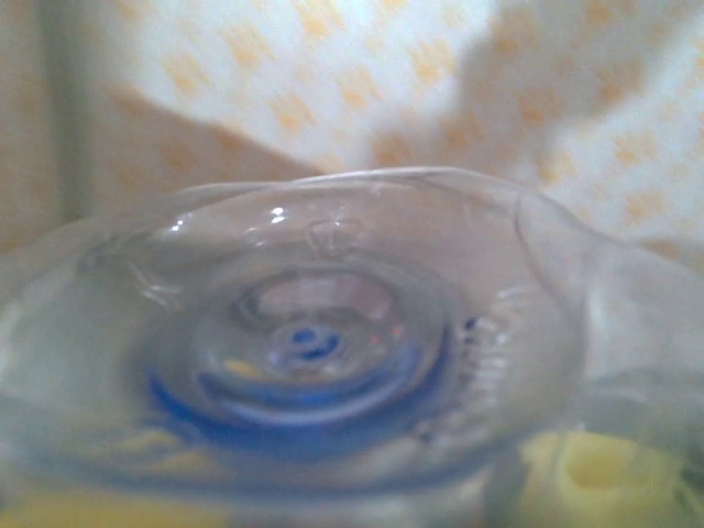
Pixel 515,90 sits fifty-two centimetres from the camera.
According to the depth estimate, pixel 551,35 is forty-eight centimetres from the camera.
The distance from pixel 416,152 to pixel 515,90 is fourteen centimetres.
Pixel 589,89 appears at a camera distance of fifty-one centimetres.
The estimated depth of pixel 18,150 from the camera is fifty-four centimetres.
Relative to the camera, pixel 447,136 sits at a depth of fifty-seven centimetres.
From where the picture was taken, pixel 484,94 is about fifty-three centimetres away.
